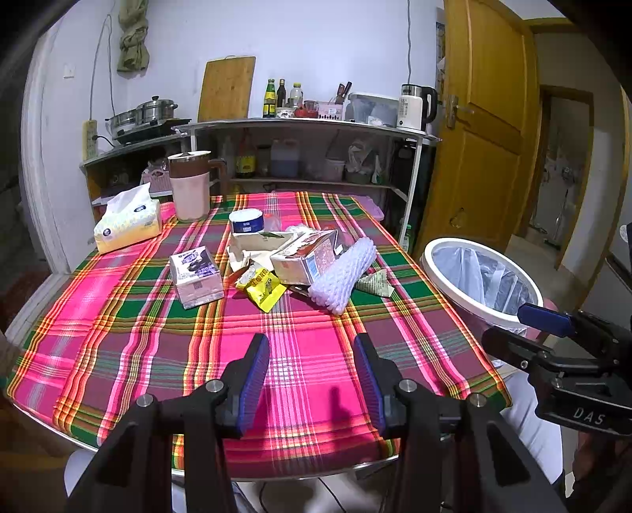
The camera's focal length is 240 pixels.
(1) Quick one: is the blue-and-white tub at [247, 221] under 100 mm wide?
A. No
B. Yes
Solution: B.
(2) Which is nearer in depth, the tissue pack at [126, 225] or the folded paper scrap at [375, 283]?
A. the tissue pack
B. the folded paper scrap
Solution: B.
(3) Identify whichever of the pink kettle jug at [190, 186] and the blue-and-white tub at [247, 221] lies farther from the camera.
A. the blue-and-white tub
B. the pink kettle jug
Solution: B.
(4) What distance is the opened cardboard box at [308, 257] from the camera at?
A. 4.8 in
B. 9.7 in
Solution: B.
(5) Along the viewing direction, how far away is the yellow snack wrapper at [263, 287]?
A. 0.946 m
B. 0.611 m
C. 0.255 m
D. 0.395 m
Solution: C.
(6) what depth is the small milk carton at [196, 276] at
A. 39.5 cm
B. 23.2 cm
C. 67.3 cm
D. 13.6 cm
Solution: B.
